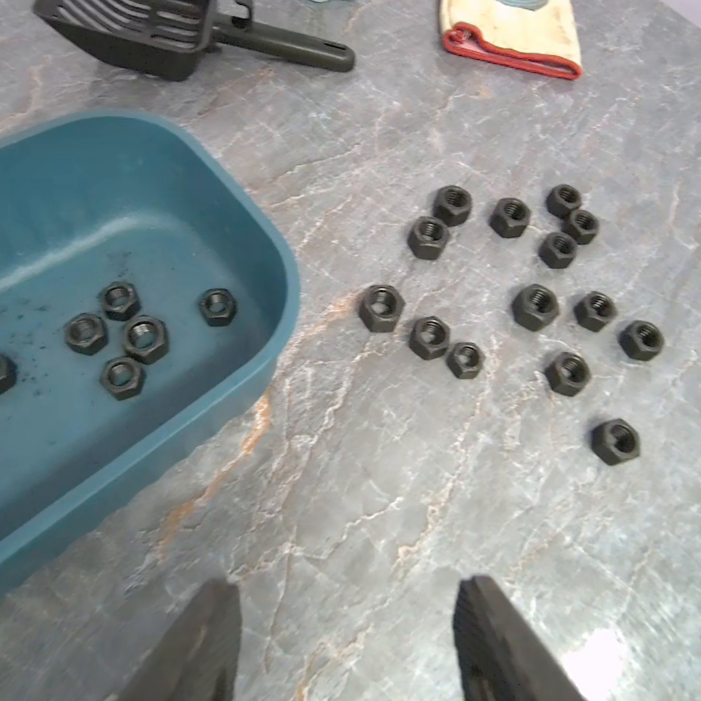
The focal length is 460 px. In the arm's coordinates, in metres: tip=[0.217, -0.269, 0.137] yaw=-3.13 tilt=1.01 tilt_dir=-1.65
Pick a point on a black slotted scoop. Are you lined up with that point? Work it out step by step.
Black slotted scoop: at (134, 9)
Spot straight below the gripper: (303, 616)
Offset right in the picture ≈ -0.151 m
Offset up in the picture ≈ 0.400 m
Picture right, in the arm's axes = (cos(yaw), sin(yaw)) = (cos(-3.13), sin(-3.13)) = (-1.000, -0.012)
Picture up, in the arm's axes = (-sin(yaw), cos(yaw)) = (0.012, -1.000)
Move = offset right · picture right + offset up · picture up = -0.151 · (-1.000, -0.012) + 0.400 · (0.012, -1.000) = (0.156, -0.398) m
Goal = tip + move = (0.217, -0.269) + (0.156, -0.398) = (0.373, -0.667) m
Distance to move = √(0.156² + (-0.398)²) = 0.427 m
Lined up (within 0.02 m)? 0.427 ≥ 0.02, so no
